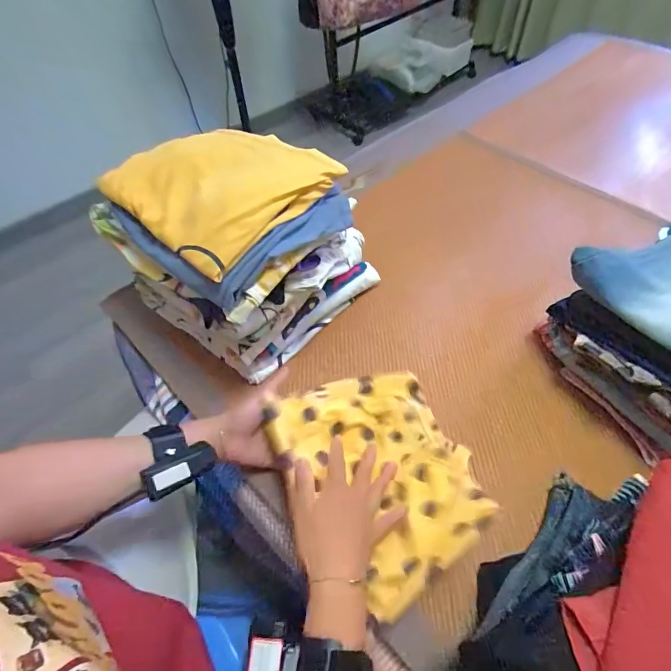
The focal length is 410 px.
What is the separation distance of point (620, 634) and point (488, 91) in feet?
4.035

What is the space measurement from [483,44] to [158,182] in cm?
254.9

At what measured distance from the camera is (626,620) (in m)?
0.300

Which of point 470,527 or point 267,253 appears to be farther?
point 267,253

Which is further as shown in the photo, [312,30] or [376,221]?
[312,30]

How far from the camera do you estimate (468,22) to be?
6.430 feet

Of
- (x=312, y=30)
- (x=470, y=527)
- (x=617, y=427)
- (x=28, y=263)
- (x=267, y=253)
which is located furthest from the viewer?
(x=312, y=30)

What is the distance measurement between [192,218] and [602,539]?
1.821 feet

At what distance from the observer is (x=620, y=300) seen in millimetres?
502

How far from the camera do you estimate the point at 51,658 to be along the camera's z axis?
0.741ft

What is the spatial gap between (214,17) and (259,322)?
136.1 centimetres

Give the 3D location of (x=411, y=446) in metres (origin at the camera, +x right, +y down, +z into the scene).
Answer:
(0.101, 0.149, 0.550)

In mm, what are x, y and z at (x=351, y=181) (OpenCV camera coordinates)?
(34, -339, 902)

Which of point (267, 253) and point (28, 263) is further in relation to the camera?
point (28, 263)

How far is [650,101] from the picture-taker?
3.283ft

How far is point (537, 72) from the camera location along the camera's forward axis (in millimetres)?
1153

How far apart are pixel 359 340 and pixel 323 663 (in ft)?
1.581

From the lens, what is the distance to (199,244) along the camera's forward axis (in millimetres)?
487

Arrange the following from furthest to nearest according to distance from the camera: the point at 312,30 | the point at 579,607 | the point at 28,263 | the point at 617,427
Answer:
the point at 312,30 > the point at 28,263 > the point at 617,427 > the point at 579,607

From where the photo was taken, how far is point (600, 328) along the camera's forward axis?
56.0cm

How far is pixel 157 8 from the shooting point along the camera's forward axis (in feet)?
4.998

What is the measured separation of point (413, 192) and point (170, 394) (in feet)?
2.065

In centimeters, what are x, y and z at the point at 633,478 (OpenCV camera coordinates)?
(32.9, 15.9, 44.9)
